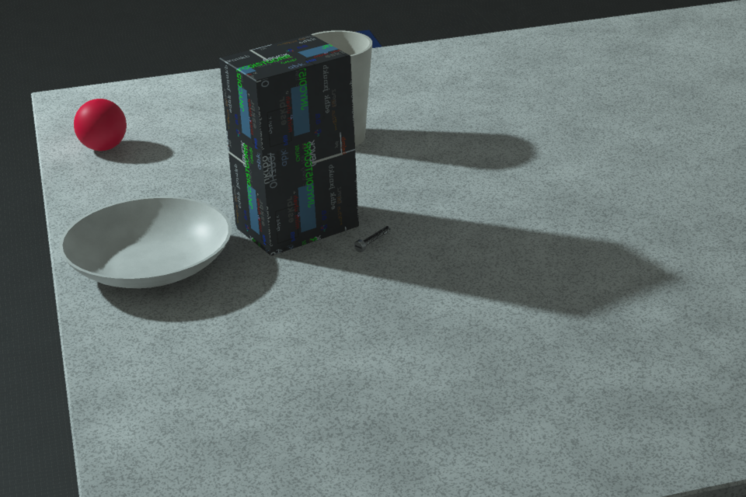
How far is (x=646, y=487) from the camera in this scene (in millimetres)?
988

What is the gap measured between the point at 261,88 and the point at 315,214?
14.7cm

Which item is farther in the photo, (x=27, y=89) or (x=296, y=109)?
(x=27, y=89)

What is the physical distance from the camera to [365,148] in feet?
4.93

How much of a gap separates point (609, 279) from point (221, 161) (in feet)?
1.52

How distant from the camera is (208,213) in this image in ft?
4.35

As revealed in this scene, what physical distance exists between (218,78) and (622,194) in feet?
1.83

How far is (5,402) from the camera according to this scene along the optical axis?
7.739 feet

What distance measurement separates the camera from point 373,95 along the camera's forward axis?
163.0 centimetres

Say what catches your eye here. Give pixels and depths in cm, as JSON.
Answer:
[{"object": "bolt", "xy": [363, 243], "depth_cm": 129.7}, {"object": "box", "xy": [291, 142], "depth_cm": 126.2}]

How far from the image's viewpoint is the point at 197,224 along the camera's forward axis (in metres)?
1.33

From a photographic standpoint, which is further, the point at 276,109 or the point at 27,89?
the point at 27,89

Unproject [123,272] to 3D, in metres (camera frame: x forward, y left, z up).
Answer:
(1.277, 0.228, -0.022)

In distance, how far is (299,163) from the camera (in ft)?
4.19

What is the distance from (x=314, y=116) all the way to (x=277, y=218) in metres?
0.10

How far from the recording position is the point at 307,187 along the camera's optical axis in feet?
4.24

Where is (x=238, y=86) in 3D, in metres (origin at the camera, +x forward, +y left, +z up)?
(1.250, 0.121, 0.146)

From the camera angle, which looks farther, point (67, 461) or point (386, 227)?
point (67, 461)
